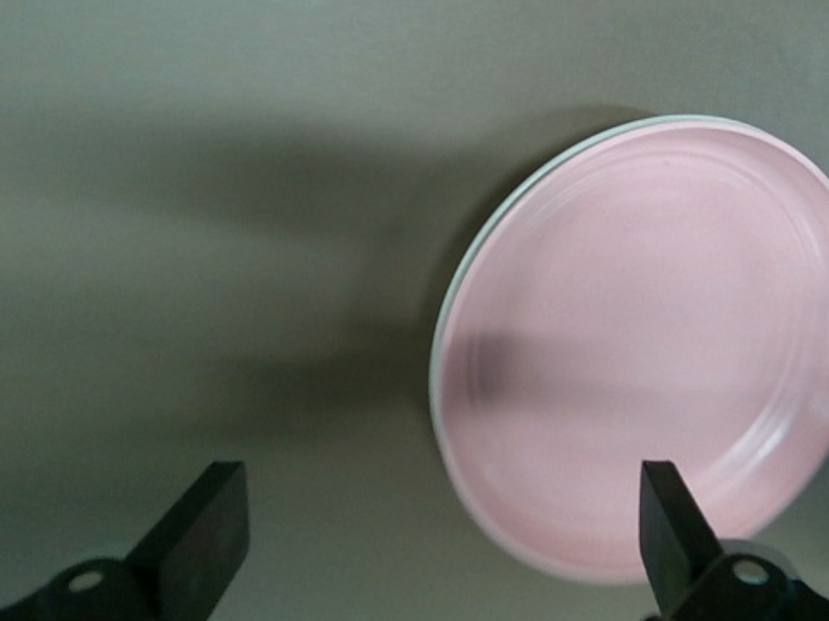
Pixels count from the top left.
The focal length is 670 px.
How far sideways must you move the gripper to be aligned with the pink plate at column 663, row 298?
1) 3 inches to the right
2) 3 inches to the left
1) 3 inches to the right
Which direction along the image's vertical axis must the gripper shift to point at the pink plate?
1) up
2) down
1) up
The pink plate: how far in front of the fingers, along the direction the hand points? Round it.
5 inches
